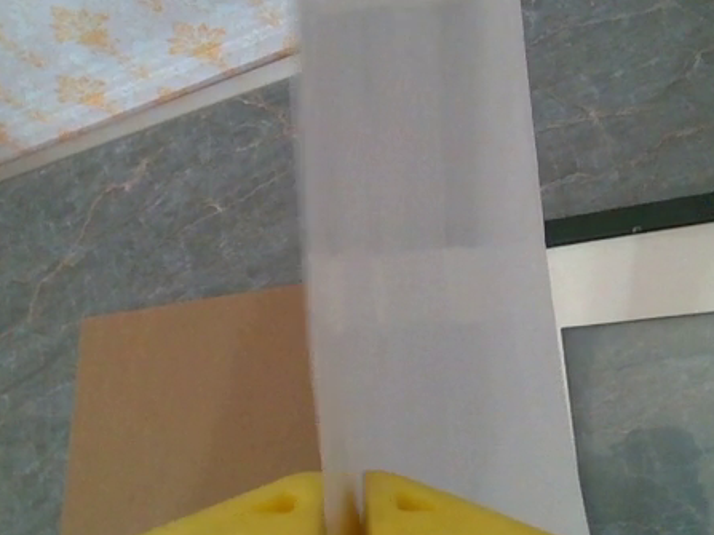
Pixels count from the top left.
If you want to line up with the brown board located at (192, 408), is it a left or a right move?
left
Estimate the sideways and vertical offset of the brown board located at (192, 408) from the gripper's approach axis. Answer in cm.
12.1 left, then 23.9 down
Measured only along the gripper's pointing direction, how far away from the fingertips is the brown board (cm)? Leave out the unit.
32.0
